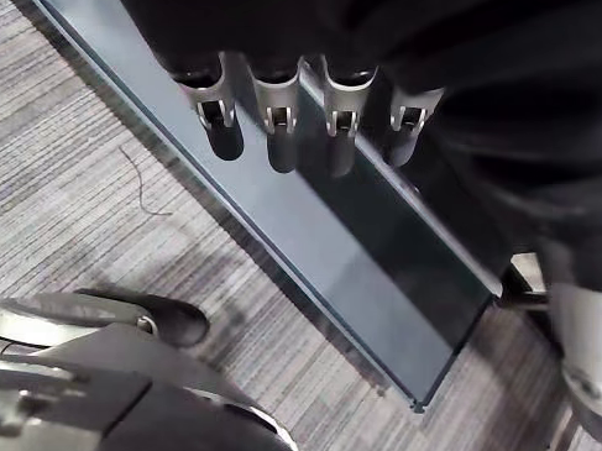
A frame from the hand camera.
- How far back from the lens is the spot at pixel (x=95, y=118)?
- About 57.2 cm from the camera.
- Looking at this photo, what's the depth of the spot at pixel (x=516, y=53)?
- 5.5 cm, roughly.
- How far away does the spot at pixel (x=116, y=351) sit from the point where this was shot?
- Somewhere near 21.9 cm.
